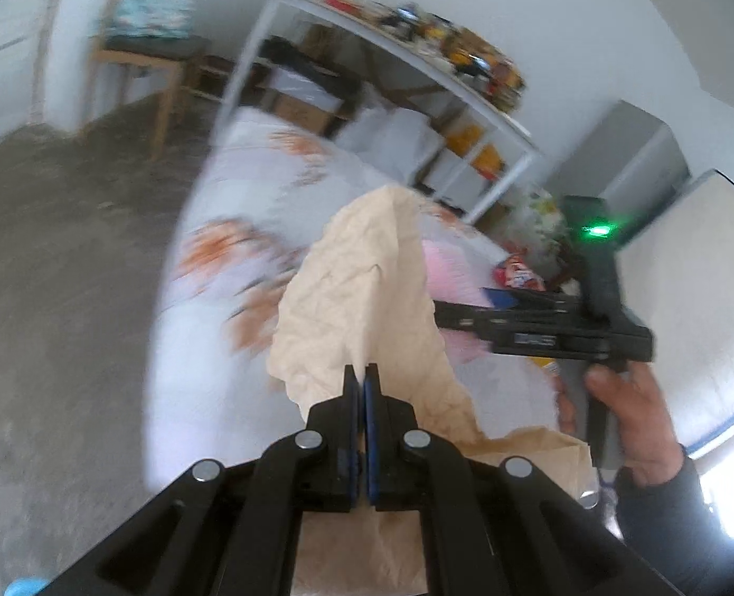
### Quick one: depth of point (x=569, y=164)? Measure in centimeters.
219.8 centimeters

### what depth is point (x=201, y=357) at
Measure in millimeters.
207 millimeters

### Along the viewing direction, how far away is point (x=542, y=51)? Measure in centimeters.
162.6 centimeters

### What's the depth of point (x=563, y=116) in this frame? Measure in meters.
1.969 meters

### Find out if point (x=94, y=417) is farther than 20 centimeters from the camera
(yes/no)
Yes

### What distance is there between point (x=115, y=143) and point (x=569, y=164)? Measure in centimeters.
301.3 centimeters

